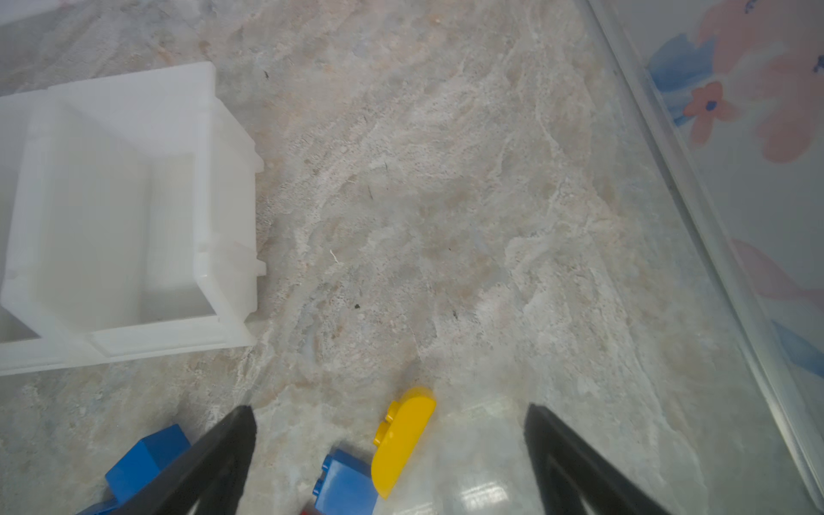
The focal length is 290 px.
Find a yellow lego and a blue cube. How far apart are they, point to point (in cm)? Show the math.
Yellow lego: at (407, 413), depth: about 18.7 cm
Blue cube: at (156, 451), depth: about 20.0 cm
Offset across the image: about 17.7 cm
Depth offset = 20.0 - 18.7 = 1.3 cm
Distance = sqrt(offset across the image^2 + depth offset^2) = sqrt(17.7^2 + 1.3^2) = 17.7 cm
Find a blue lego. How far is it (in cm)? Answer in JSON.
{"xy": [344, 490], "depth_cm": 19.9}
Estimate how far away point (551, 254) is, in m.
0.23
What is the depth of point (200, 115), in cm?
19.0
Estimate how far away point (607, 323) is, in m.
0.22
